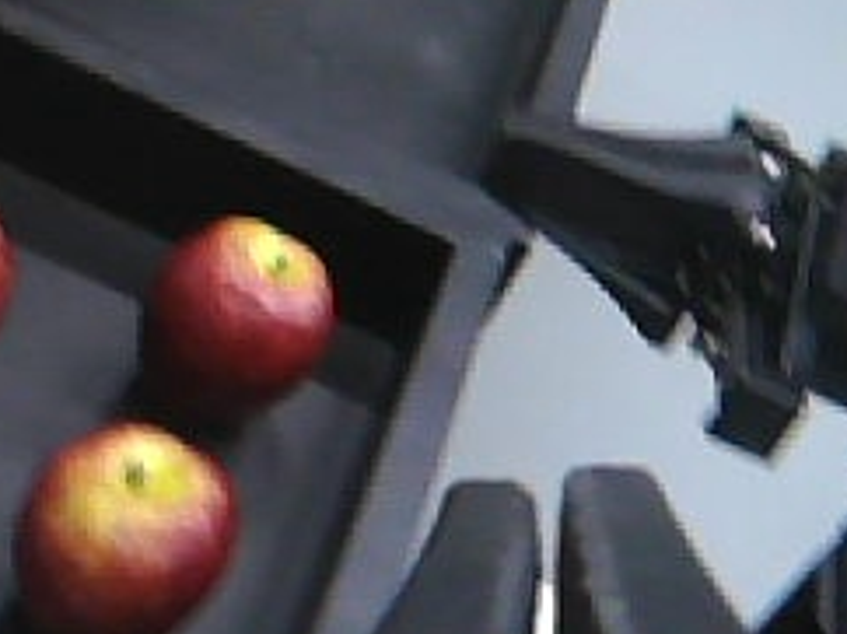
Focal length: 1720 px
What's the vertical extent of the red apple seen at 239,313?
The red apple seen at 239,313 stands 0.081 metres high.
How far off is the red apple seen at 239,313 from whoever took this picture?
The red apple seen at 239,313 lies at roughly 0.680 metres from the camera.
